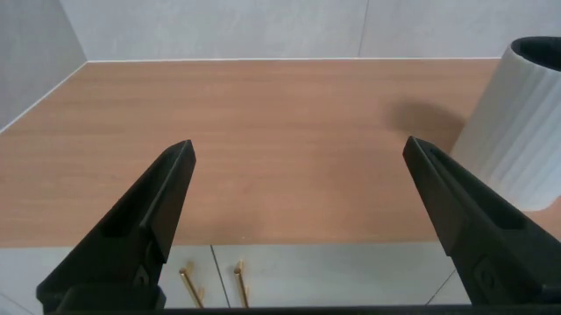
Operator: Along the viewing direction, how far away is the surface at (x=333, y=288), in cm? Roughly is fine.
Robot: 49
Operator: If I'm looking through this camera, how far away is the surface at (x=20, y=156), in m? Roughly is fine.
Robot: 0.49
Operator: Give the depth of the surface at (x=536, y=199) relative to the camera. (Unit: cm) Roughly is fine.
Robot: 40
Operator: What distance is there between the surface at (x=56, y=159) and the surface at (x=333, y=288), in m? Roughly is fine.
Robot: 0.53
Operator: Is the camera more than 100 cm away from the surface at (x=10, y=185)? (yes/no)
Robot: No
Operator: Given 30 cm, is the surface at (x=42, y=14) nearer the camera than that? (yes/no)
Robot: No
